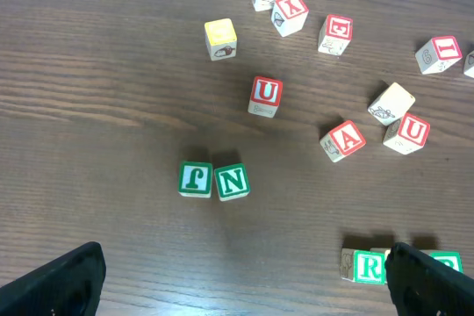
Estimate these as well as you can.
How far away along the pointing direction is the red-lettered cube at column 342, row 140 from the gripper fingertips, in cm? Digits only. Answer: 19.9
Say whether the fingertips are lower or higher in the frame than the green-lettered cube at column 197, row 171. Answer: lower
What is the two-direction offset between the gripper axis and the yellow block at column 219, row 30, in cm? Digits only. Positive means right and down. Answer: (-2.5, -6.1)
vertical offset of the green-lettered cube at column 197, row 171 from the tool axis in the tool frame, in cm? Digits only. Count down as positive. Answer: 5.9
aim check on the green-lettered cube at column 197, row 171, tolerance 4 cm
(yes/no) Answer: no
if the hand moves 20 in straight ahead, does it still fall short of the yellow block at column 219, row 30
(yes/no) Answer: no
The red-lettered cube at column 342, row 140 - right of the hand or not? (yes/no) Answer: yes
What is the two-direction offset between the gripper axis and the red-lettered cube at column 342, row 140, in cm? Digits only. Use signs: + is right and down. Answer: (10.2, 4.0)
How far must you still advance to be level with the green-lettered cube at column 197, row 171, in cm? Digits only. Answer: 16.8
